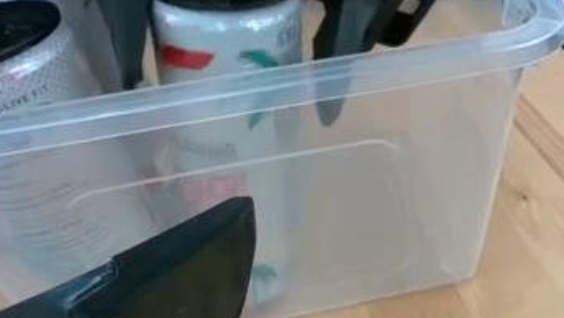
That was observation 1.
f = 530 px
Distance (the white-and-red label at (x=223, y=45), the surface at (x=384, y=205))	91 millimetres.
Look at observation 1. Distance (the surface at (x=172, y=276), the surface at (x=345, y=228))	157 millimetres.
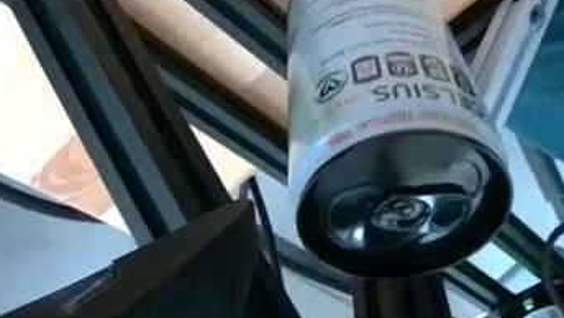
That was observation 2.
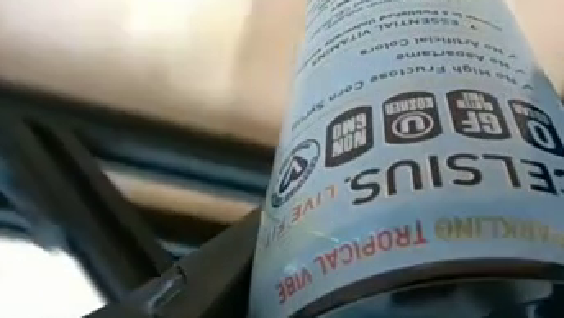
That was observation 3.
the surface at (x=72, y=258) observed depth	191 millimetres.
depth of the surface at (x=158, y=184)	234 millimetres.
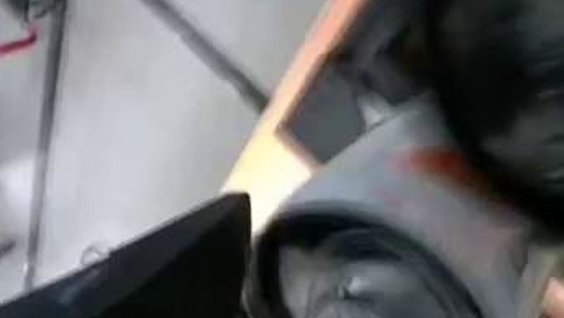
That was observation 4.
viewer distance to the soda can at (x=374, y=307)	92 millimetres.
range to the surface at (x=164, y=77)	1741 millimetres.
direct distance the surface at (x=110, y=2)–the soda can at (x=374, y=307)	1804 millimetres.
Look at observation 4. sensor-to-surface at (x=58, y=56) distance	2075 millimetres.
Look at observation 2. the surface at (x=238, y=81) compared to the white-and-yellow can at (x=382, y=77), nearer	The white-and-yellow can at (x=382, y=77).
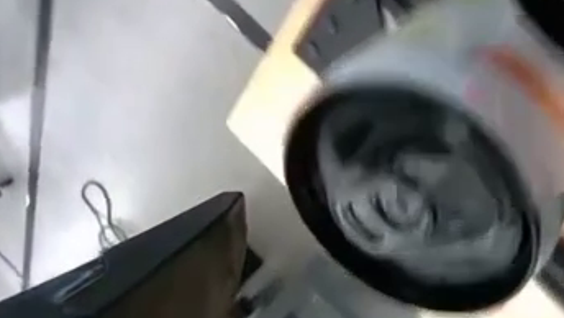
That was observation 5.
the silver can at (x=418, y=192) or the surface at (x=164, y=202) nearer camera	The silver can at (x=418, y=192).
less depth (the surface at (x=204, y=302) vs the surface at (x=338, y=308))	The surface at (x=204, y=302).
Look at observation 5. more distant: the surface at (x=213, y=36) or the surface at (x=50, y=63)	The surface at (x=50, y=63).
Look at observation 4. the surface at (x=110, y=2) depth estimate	1732 millimetres.
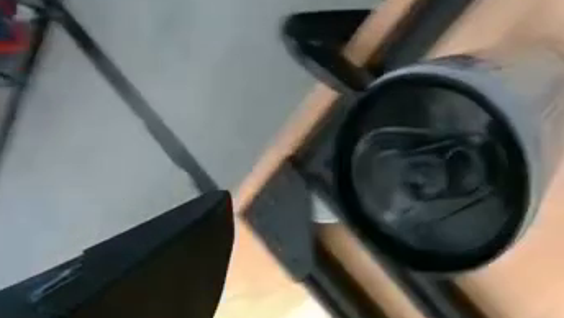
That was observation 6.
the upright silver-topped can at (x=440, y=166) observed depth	132 millimetres.
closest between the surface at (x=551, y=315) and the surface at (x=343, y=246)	The surface at (x=551, y=315).
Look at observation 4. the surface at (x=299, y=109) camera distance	270 millimetres.
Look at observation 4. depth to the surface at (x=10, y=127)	2599 millimetres.
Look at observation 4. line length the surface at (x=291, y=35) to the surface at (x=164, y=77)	558 millimetres.
